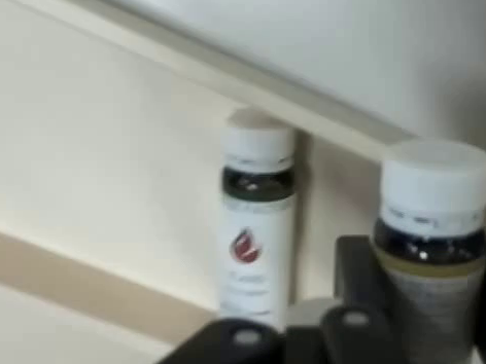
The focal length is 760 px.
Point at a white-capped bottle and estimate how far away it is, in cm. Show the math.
Location: (430, 239)
Edges: (388, 276), (480, 284)
Span in the image = sqrt((480 - 388)^2 + (284 - 276)^2) = 92 px
Real span ≈ 1.9 cm
Distance from the camera = focal length * real span / span in the image = 760 * 1.9 / 92 = 15.7 cm
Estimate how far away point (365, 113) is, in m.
0.241
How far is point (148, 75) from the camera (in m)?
0.231
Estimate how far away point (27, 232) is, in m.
0.250
